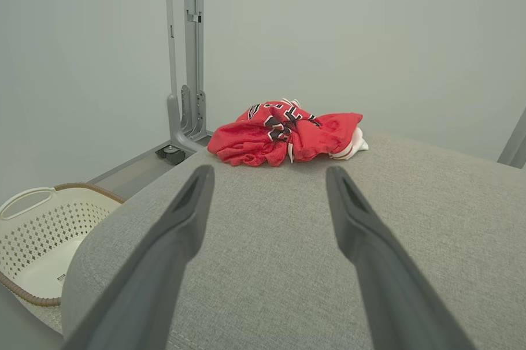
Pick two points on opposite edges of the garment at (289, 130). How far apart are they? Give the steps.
True span ≈ 22.9 cm
Endpoints: (211, 139), (357, 124)
Span in the image = √((357 - 211)² + (139 - 124)²) = 147 px
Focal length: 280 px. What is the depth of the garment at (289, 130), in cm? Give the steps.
Distance = focal length · true span / span in the image = 280 · 22.9 / 147 = 43.6 cm
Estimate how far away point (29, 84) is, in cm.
58.4
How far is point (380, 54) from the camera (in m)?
0.77
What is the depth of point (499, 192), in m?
0.37
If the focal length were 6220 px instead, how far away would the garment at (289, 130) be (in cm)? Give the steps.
Distance = focal length · true span / span in the image = 6220 · 22.9 / 147 = 969.0 cm
